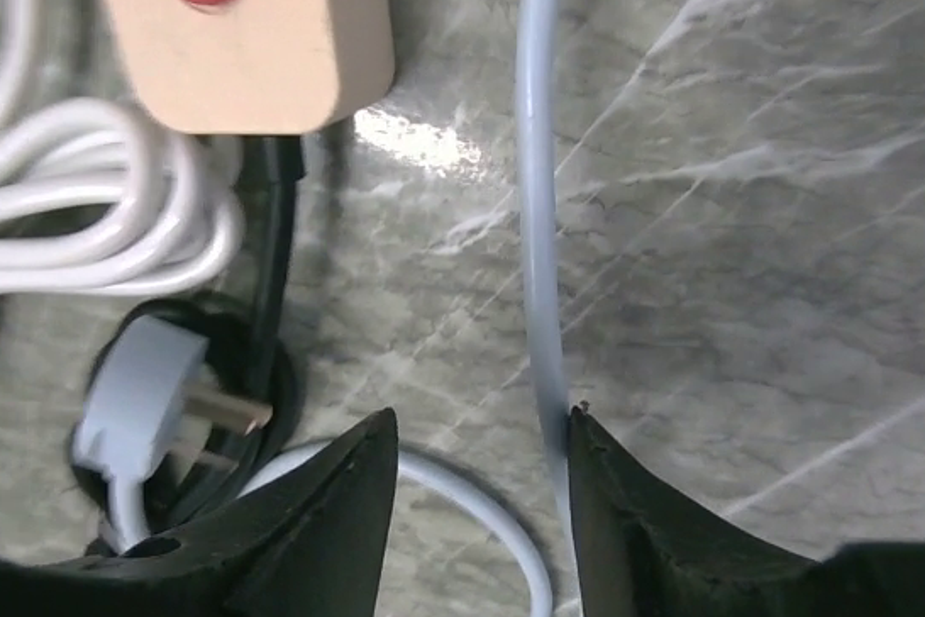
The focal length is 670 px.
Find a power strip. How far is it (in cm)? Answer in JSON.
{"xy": [270, 60], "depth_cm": 12.3}
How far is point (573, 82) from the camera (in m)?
0.142
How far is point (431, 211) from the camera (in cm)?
16.4
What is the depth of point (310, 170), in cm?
16.5
